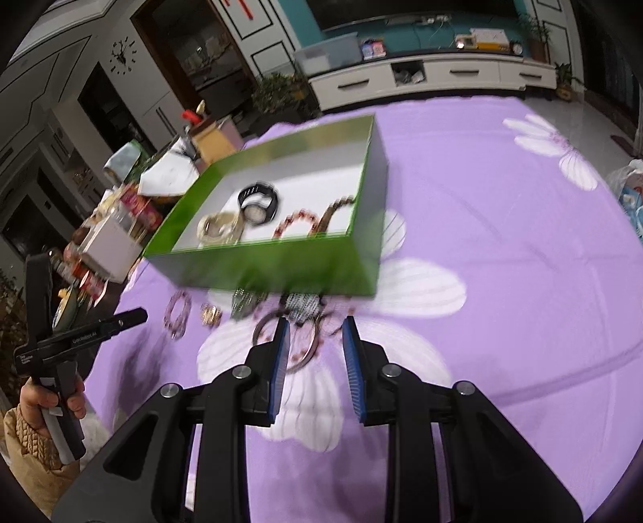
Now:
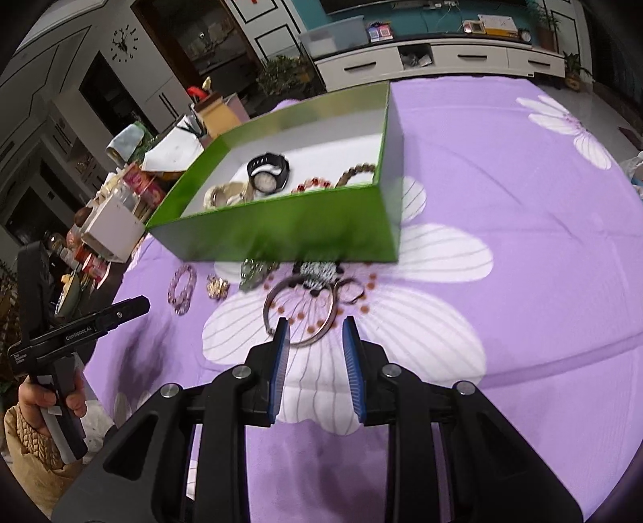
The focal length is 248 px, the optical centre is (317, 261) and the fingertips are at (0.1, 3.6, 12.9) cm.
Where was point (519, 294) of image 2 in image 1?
[490, 327]
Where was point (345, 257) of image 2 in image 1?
[328, 290]
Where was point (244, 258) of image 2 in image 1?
[235, 288]
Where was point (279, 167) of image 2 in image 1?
[269, 198]
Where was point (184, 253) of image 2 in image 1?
[178, 278]
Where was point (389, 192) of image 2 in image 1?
[368, 228]
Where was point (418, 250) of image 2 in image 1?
[396, 285]
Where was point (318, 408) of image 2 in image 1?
[301, 429]
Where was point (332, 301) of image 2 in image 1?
[314, 333]
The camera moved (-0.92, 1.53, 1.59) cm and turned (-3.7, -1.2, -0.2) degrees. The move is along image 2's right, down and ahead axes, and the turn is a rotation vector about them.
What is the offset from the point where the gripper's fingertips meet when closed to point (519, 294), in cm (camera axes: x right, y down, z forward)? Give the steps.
In image 1: (490, 327)
Lens distortion: too large to triangulate
Depth ≈ 12.4 cm
Right of the camera ≈ 13.4 cm
Down from the camera ≈ 2.2 cm
Offset = (right, down, depth) - fingertips = (13.4, 2.2, 12.4) - (0.1, 3.6, 12.9) = (13.3, -1.4, -0.5) cm
Between the fingers? no
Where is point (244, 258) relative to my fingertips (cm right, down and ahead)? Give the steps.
In image 1: (235, 288)
Lens distortion: too large to triangulate
Depth ≈ 23.5 cm
Right of the camera ≈ -7.2 cm
Down from the camera ≈ -0.3 cm
Offset = (right, down, depth) - fingertips = (-7.2, -0.3, 23.5) - (0.1, 3.6, 12.9) = (-7.3, -3.9, 10.6) cm
Between the fingers? no
